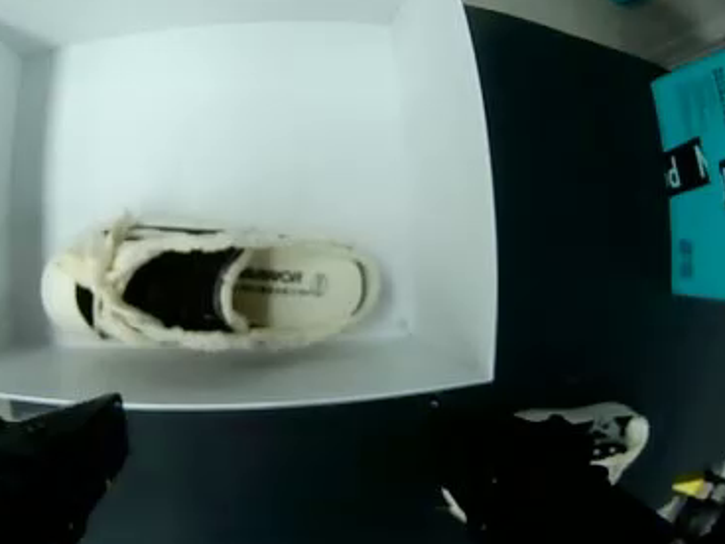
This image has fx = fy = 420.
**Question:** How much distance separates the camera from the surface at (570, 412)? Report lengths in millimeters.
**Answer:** 411 mm

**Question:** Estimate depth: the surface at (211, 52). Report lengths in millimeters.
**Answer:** 312 mm

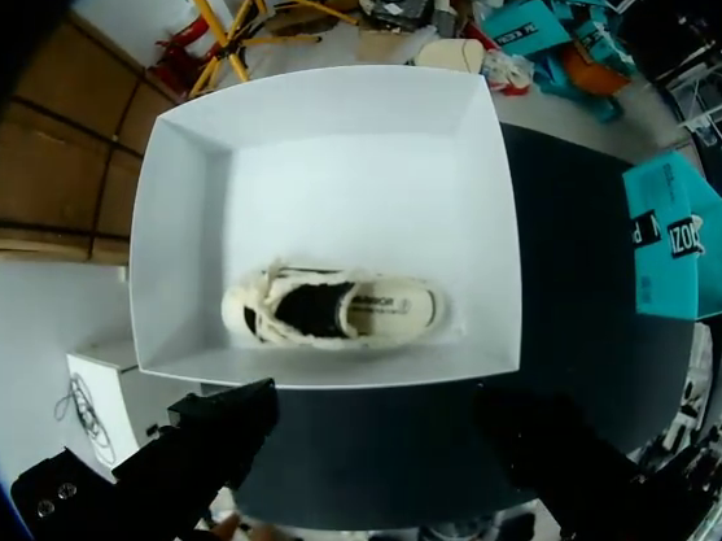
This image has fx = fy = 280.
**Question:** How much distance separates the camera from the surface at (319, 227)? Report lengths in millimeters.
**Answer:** 346 mm

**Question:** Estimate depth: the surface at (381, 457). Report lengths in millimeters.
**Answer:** 328 mm

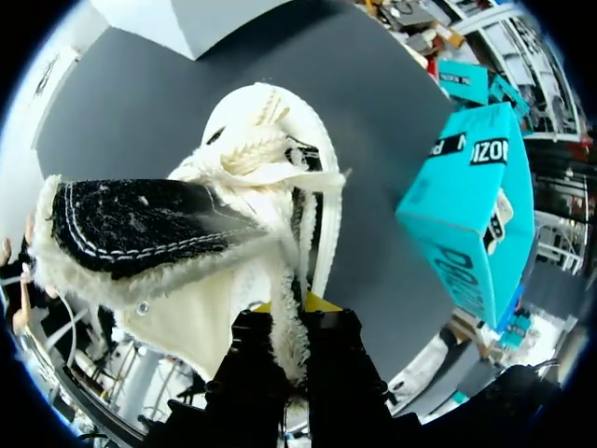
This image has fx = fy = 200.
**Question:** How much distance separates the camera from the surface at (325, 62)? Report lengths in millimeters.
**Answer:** 223 mm

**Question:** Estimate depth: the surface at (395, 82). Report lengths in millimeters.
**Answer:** 248 mm

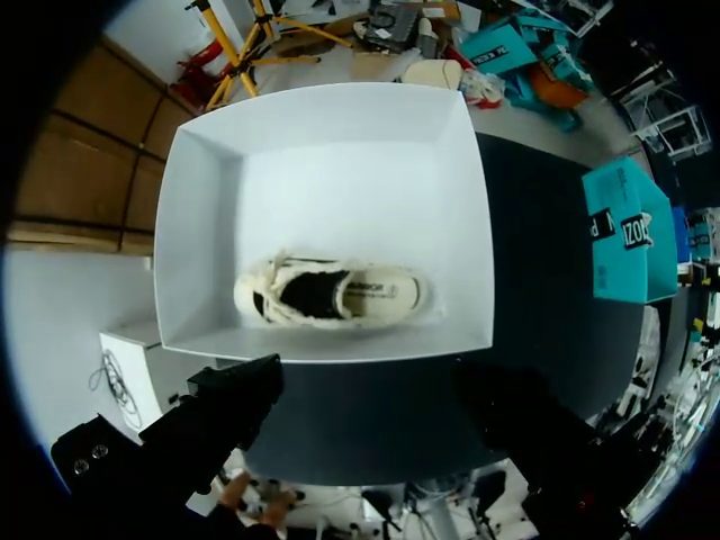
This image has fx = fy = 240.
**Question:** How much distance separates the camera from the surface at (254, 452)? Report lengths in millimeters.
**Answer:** 345 mm

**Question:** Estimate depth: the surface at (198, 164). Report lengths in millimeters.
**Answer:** 264 mm

